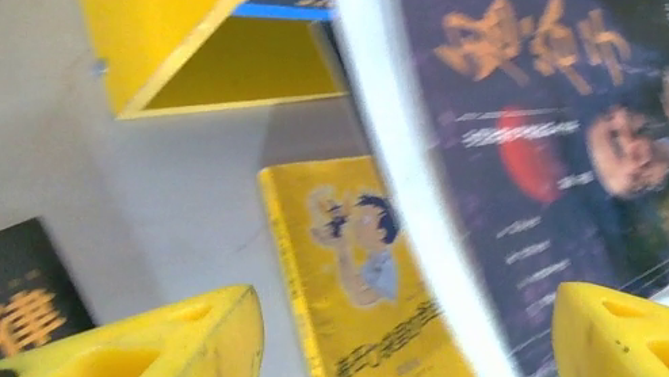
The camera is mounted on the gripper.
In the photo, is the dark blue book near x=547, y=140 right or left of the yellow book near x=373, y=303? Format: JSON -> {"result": "right"}
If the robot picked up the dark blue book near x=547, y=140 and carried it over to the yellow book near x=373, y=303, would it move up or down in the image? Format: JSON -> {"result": "down"}
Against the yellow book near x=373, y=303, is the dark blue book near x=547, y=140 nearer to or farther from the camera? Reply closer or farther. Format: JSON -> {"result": "closer"}
